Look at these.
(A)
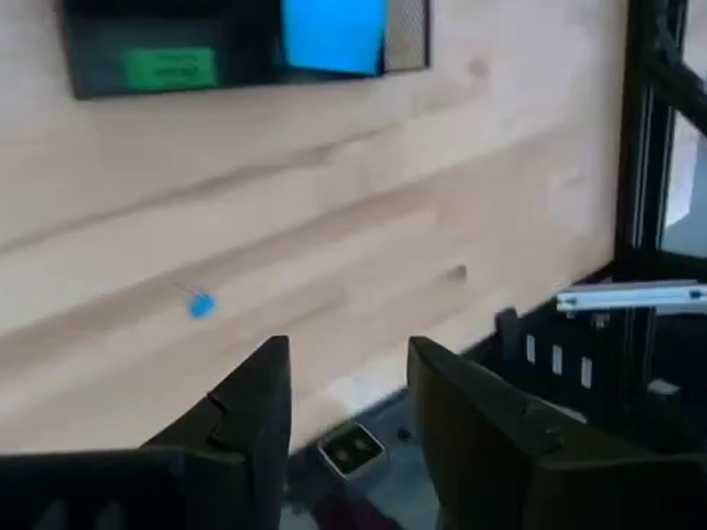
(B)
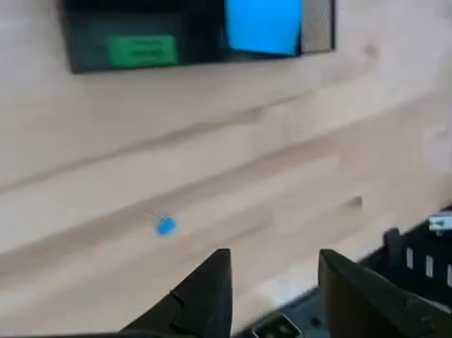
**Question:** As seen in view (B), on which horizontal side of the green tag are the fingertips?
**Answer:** Right

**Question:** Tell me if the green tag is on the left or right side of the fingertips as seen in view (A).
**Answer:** Left

